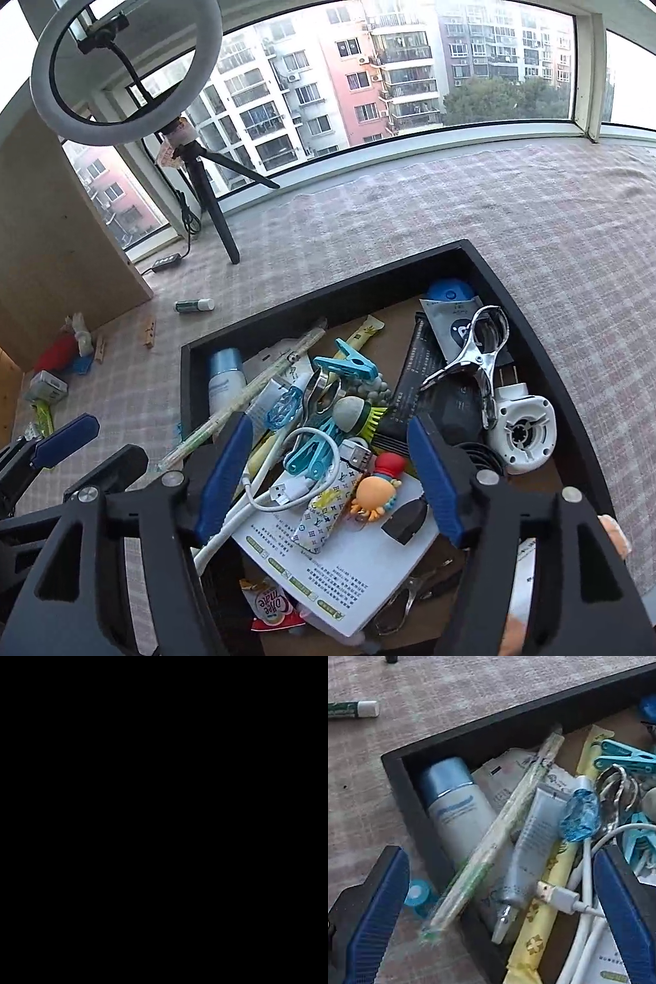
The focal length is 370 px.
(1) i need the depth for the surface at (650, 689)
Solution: approx. 13.6in
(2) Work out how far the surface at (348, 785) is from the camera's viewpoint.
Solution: approx. 11.6in
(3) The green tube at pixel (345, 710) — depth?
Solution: approx. 12.4in
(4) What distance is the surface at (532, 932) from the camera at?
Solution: approx. 8.5in
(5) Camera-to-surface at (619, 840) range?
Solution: approx. 9.3in
